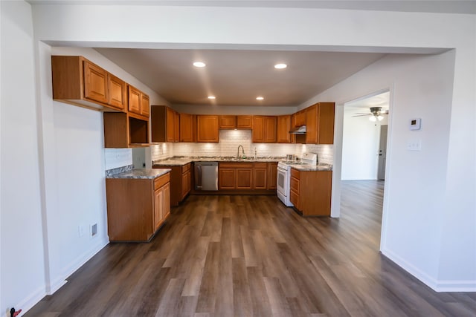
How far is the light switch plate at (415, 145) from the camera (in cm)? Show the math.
Opposite edges: (407, 145), (421, 145)
Real span ≈ 14.4 cm
Span in pixels = 421 − 407 = 14 px
Focal length ≈ 210 px
Distance = focal length × real span / span in pixels = 210 × 14.4 / 14 = 216.0 cm
